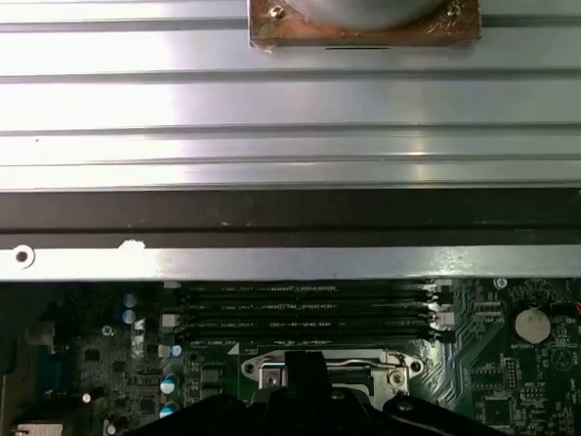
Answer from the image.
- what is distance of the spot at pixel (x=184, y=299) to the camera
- About 8.4 in from the camera.
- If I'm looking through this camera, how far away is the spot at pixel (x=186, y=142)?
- Approximately 10.3 in.
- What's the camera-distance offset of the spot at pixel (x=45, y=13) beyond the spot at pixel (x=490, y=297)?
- 1.5 in more distance.
